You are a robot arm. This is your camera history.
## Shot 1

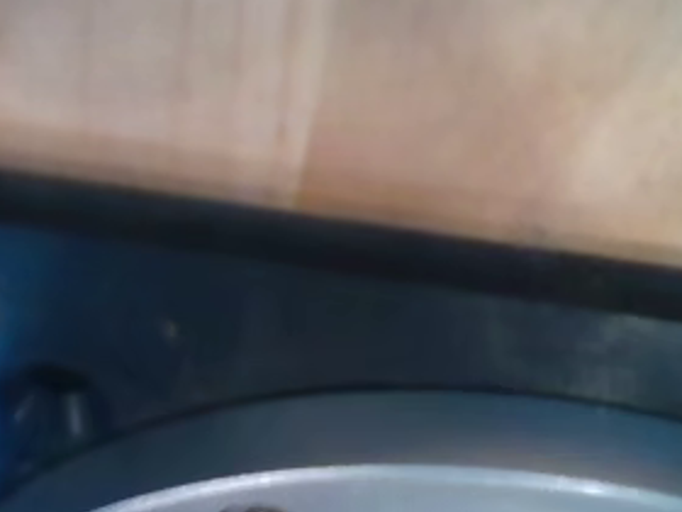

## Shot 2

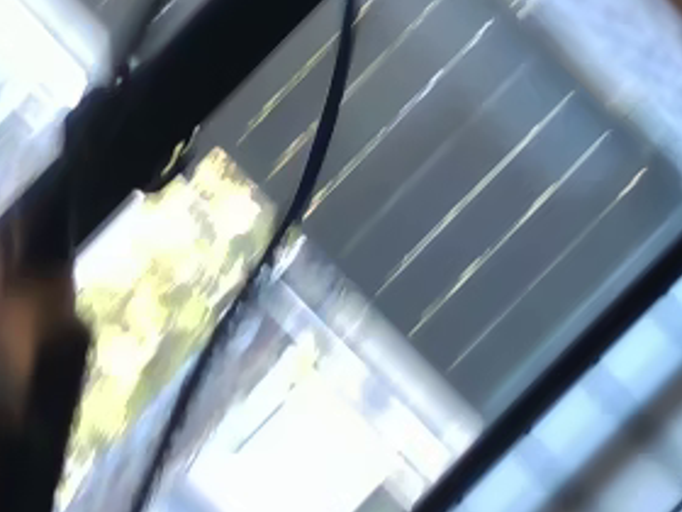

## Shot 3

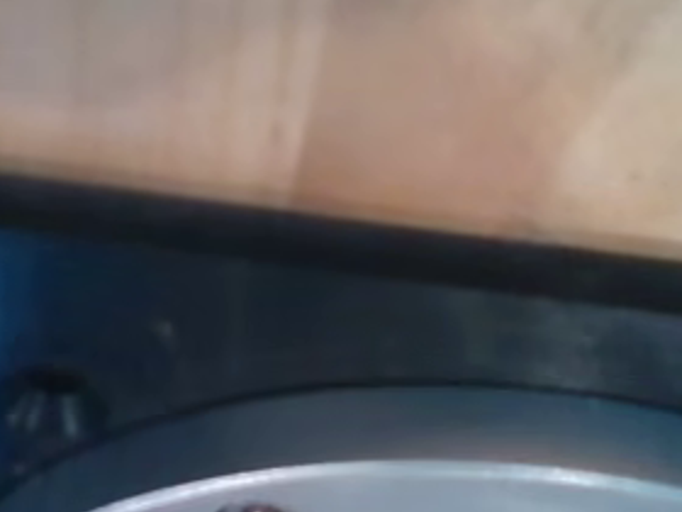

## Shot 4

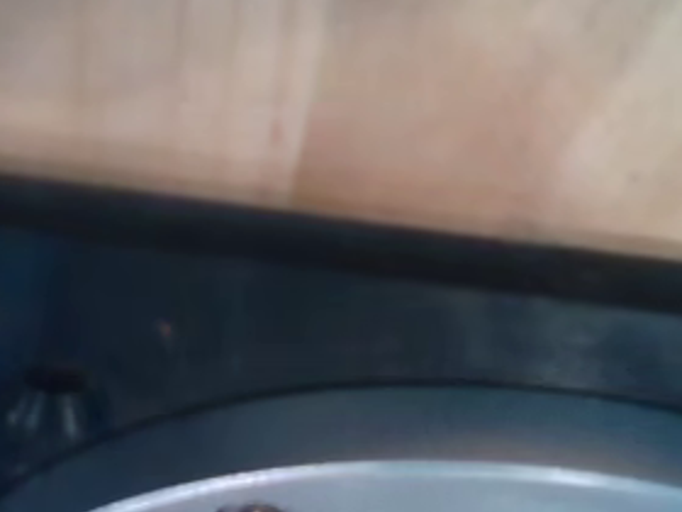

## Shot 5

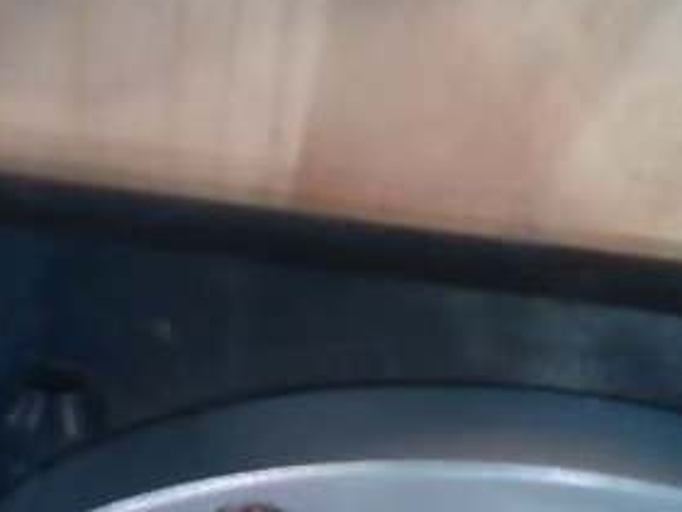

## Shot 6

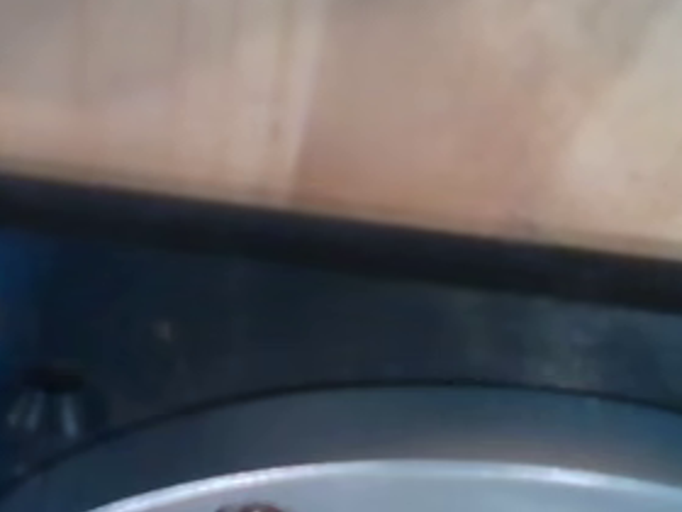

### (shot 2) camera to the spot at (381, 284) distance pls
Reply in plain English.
About 300.7 cm from the camera.

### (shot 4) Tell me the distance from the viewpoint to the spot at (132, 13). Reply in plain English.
Approximately 11.2 cm.

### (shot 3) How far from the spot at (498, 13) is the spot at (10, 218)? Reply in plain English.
Roughly 4.3 cm in a straight line.

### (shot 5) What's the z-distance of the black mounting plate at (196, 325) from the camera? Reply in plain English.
13.0 cm or so.

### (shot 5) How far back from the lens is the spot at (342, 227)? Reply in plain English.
Looks like 12.6 cm.

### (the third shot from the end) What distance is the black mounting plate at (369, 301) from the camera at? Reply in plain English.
12.7 cm from the camera.

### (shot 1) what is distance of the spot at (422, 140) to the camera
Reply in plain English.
Approximately 11.9 cm.

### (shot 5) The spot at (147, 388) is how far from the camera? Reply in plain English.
It's roughly 13.6 cm from the lens.

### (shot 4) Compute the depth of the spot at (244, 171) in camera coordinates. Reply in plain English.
12.3 cm, roughly.

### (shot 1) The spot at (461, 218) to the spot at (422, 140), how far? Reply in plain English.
Best guess: 0.9 cm.

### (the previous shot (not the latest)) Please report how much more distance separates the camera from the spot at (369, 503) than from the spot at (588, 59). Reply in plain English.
Approximately 2.4 cm.

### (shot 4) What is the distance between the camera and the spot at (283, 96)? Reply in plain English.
Approximately 11.7 cm.

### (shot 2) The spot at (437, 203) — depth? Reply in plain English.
Around 300.9 cm.

